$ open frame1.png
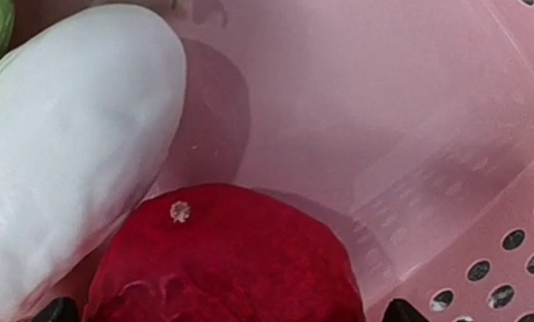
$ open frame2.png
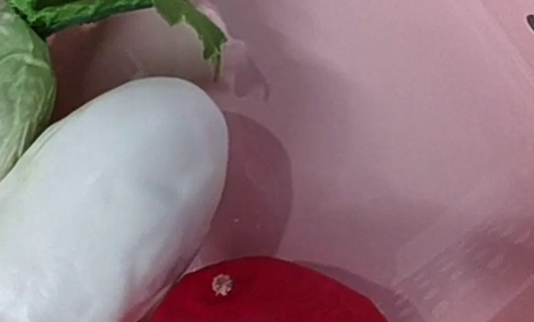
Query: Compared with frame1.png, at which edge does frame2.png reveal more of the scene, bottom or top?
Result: Top.
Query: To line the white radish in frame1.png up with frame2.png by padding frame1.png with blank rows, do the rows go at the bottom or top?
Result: Top.
